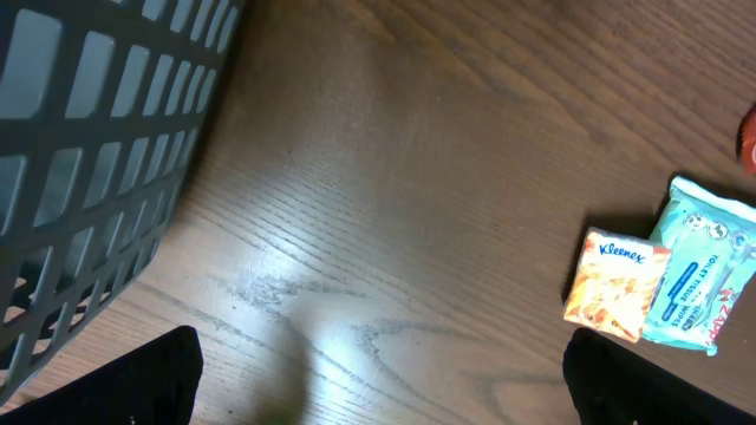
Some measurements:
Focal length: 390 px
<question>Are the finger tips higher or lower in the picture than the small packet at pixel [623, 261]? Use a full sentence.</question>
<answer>The finger tips are lower in the picture.</answer>
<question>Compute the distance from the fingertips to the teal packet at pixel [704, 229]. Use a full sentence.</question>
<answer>The distance separating the teal packet at pixel [704, 229] from the fingertips is 31 cm.</answer>
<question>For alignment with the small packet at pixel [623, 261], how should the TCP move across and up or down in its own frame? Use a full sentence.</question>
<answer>The sideways and vertical offset from the gripper's axis to the small packet at pixel [623, 261] is 18 cm to the right and 8 cm down.</answer>
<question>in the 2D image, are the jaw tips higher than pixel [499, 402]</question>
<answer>Yes.</answer>
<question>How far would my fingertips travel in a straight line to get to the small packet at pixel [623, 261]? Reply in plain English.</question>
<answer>Straight-line range from the fingertips to the small packet at pixel [623, 261]: 26 cm.</answer>
